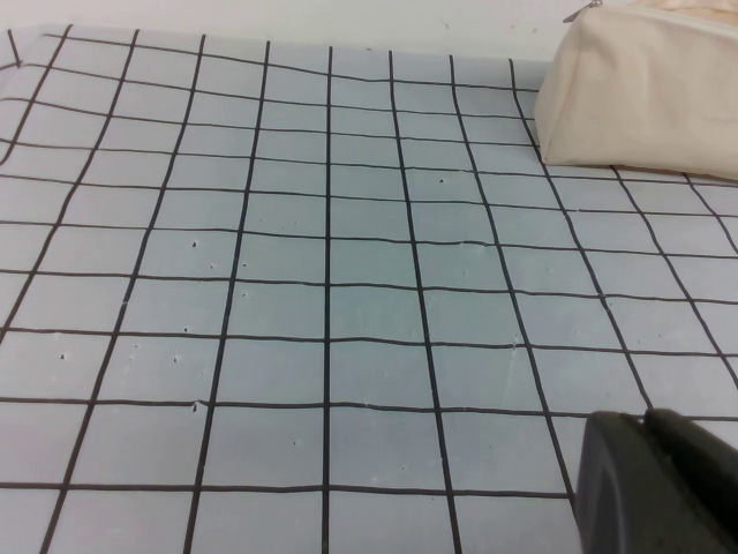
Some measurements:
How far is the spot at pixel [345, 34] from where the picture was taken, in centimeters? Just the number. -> 64.4
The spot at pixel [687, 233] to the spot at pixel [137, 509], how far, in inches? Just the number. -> 15.5
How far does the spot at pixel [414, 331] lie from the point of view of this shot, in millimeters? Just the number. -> 392
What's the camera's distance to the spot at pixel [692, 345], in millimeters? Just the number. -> 405
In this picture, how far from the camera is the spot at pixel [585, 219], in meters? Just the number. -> 0.489
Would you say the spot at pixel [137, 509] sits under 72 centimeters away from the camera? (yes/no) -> Yes.
